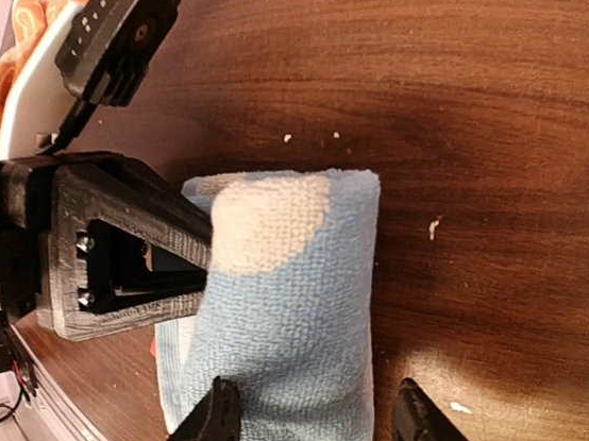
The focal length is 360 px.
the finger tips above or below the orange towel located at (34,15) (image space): below
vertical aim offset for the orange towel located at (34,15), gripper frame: 0.17 m up
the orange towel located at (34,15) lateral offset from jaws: 0.31 m left
